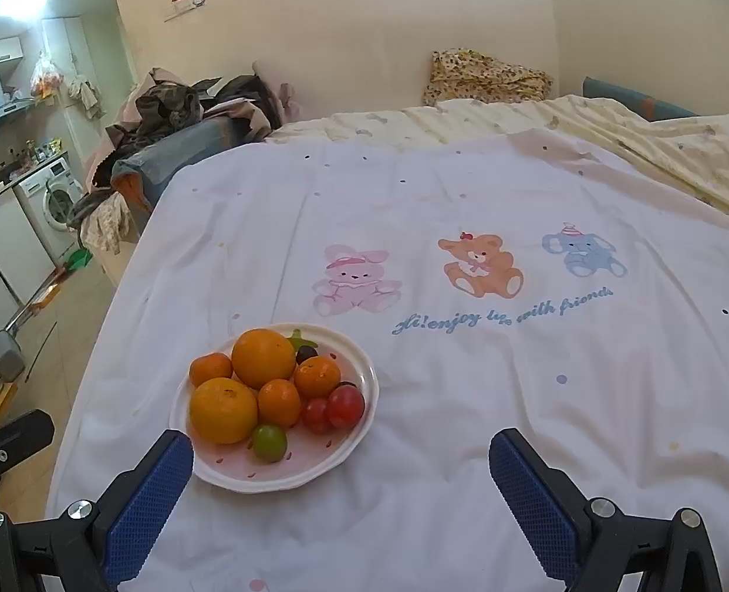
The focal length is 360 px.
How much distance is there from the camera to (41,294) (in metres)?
1.770

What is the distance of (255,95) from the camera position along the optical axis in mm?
1190

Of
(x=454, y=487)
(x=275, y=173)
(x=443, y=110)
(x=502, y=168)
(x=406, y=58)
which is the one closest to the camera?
(x=454, y=487)

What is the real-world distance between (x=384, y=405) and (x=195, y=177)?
22.69 inches

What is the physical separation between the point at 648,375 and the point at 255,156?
85.2 centimetres

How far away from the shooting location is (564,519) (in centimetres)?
6.1

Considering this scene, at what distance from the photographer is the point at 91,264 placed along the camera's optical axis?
77.54 inches

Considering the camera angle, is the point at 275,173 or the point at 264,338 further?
the point at 275,173

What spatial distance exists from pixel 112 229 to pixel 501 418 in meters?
0.935

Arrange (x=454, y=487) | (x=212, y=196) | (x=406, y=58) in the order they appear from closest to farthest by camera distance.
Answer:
1. (x=454, y=487)
2. (x=212, y=196)
3. (x=406, y=58)

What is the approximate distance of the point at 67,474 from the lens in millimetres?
238

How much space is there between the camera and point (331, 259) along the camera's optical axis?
51.0 centimetres

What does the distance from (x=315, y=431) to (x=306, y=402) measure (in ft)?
0.104

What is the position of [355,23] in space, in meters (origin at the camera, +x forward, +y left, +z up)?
(1.311, 0.014, 1.252)

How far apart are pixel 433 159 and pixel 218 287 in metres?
0.555

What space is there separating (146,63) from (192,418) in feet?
6.109

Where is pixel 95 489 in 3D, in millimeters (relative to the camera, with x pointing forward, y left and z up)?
(228, 245, -172)

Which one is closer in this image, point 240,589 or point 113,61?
point 240,589

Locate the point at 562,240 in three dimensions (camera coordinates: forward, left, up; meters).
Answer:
(0.467, -0.286, 0.085)

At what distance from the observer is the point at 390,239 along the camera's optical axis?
53.2 centimetres

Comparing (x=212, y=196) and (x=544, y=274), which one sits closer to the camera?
(x=544, y=274)

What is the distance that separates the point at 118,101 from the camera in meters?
2.440

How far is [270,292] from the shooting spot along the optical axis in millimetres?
461
